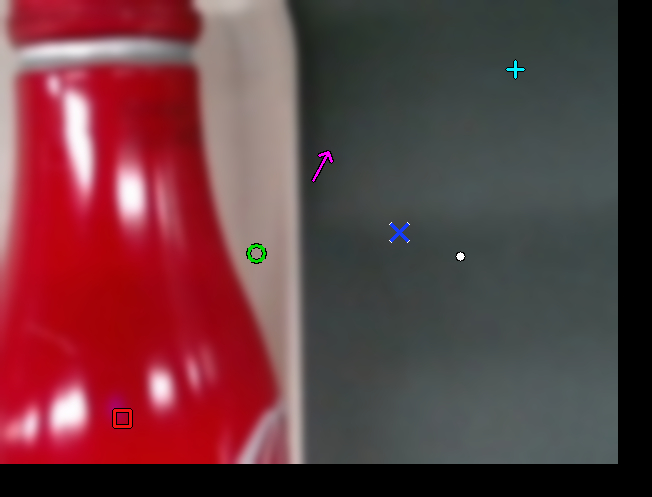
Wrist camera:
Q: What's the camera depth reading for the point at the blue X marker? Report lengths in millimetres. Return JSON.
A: {"value_mm": 189}
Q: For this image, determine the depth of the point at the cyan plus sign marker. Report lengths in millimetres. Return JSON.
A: {"value_mm": 194}
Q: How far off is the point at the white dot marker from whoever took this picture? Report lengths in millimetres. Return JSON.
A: {"value_mm": 191}
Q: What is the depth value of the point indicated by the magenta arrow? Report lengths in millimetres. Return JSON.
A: {"value_mm": 187}
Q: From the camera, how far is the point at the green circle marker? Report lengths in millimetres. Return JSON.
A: {"value_mm": 183}
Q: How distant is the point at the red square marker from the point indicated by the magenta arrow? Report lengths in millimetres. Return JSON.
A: {"value_mm": 96}
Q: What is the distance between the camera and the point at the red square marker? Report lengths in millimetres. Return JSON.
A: {"value_mm": 105}
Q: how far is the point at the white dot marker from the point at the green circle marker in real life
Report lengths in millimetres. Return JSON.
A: {"value_mm": 45}
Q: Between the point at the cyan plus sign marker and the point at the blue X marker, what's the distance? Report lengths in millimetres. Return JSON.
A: {"value_mm": 43}
